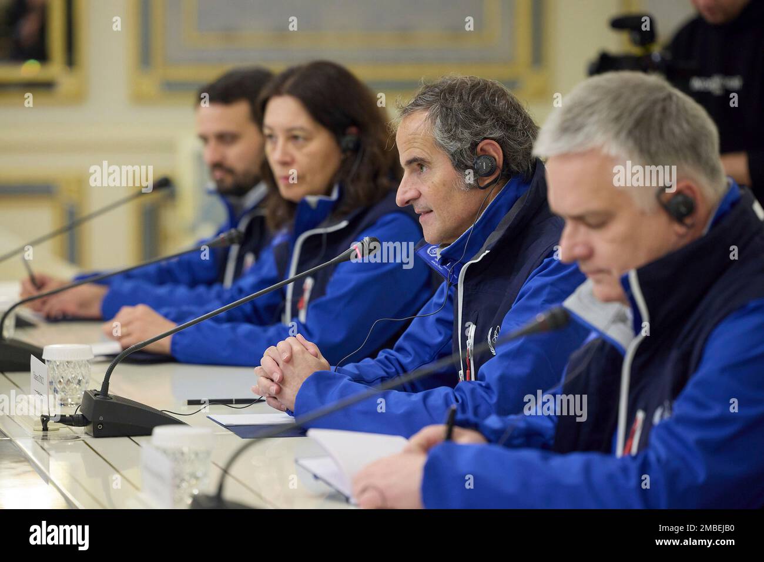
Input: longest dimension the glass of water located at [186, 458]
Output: In the real world, the longest dimension of the glass of water located at [186, 458] is about 0.10 metres.
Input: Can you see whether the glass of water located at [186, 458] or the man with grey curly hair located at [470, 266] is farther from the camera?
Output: From the camera's viewpoint, the farther of the glass of water located at [186, 458] and the man with grey curly hair located at [470, 266] is the man with grey curly hair.
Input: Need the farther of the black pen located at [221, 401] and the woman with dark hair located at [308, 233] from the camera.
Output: In terms of distance to the camera, between the black pen located at [221, 401] and the woman with dark hair located at [308, 233] the larger belongs to the woman with dark hair.
